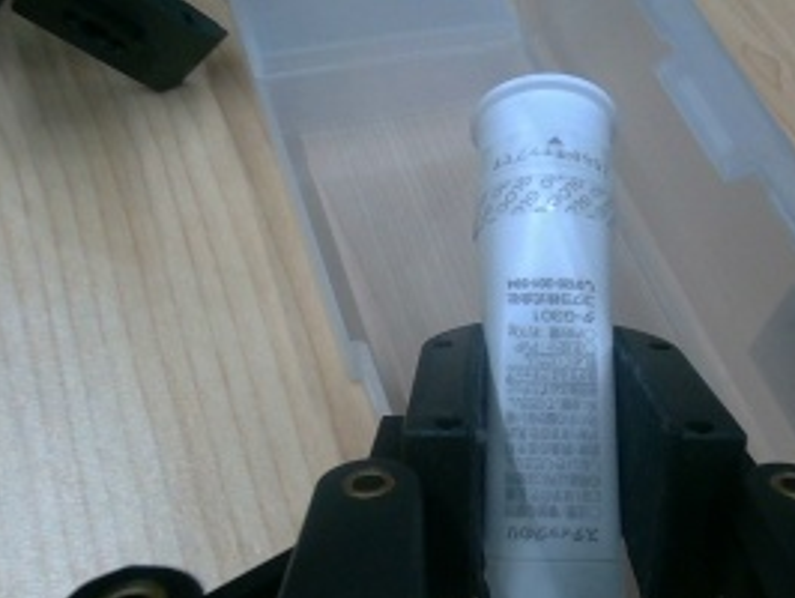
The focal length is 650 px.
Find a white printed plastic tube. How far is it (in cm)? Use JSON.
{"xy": [545, 115], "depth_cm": 10.9}
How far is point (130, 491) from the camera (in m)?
0.130
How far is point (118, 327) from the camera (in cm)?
14.4
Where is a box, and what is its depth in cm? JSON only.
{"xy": [372, 153], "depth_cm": 17.6}
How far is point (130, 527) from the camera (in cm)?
12.7
